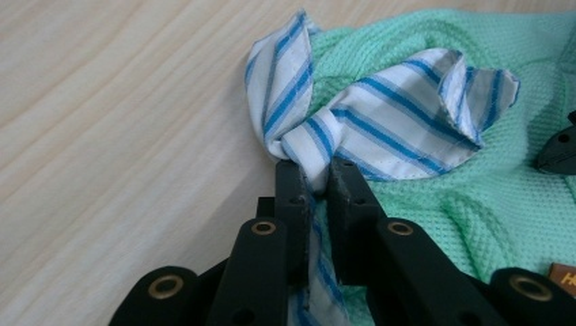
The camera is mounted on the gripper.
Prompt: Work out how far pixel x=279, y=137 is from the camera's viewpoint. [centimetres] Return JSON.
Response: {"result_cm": 9.7}

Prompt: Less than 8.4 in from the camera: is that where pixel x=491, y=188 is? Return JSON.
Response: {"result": true}

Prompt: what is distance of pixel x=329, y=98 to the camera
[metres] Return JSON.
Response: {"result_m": 0.104}

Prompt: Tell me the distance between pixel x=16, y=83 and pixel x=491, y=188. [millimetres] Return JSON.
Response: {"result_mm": 189}

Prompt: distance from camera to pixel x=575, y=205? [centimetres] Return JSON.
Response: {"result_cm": 11.9}

